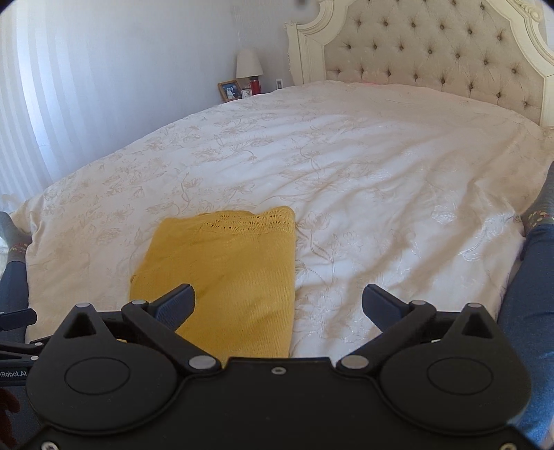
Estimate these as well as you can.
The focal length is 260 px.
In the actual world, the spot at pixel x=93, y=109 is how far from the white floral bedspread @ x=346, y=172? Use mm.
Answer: 1454 millimeters
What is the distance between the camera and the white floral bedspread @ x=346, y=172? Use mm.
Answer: 489 millimeters
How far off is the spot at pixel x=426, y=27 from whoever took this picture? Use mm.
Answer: 814 millimeters
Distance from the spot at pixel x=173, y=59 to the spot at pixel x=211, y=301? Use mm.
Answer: 1705 millimeters
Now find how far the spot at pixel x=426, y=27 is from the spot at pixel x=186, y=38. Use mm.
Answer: 1464 millimeters
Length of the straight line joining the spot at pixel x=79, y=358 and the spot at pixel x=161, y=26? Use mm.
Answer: 1854 millimeters
